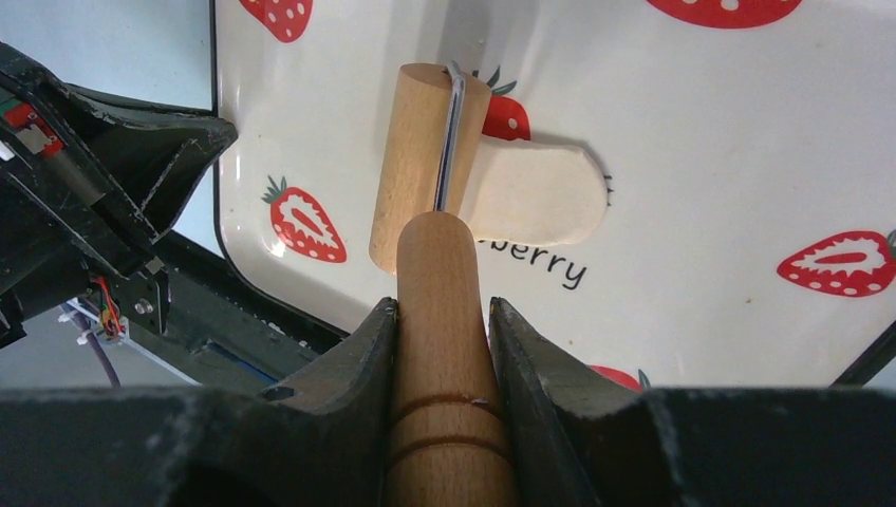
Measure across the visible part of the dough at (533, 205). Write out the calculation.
Actual span ≈ 5.2 cm
Edges: (529, 244), (540, 144)
Apparent span = √((540 − 529)² + (244 − 144)²) = 101 px
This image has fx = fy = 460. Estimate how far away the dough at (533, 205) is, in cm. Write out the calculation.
Distance = focal length × actual span ÷ apparent span = 460 × 5.2 ÷ 101 = 23.7 cm
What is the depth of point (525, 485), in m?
0.092
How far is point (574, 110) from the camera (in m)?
0.206
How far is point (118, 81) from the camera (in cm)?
30.4
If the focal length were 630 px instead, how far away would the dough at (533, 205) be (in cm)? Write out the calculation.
Distance = focal length × actual span ÷ apparent span = 630 × 5.2 ÷ 101 = 32.4 cm
